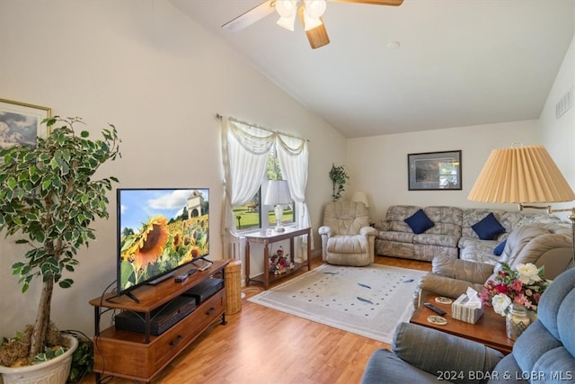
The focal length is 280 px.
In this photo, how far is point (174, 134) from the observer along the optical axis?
290cm

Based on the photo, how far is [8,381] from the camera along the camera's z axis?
1567 millimetres

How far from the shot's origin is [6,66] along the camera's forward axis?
1818mm

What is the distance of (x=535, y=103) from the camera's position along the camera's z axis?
13.6ft

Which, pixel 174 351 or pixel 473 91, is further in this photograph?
pixel 473 91

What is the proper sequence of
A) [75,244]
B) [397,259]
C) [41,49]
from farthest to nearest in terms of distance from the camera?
[397,259]
[41,49]
[75,244]

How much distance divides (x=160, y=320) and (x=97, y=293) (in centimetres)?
74

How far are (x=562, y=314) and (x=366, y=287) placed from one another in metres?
2.73

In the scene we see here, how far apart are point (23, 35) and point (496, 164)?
3.09 metres

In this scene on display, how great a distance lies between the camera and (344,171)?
6.29m

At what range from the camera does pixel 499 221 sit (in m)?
4.50

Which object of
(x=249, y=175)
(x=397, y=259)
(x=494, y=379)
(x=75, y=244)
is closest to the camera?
(x=494, y=379)

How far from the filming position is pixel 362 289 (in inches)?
140

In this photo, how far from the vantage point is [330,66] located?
366 centimetres

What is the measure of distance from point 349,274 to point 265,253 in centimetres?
140

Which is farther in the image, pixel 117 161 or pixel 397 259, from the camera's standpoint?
pixel 397 259

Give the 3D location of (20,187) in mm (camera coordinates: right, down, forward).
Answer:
(-1432, -24, 1487)

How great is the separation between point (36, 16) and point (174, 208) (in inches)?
64.7

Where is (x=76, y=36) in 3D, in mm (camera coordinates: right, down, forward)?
(-1640, -1210, 2160)

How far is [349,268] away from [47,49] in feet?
14.1

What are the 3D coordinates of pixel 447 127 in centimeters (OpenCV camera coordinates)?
(305, -123, 528)

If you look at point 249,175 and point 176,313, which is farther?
point 249,175

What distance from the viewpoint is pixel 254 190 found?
3.81 metres
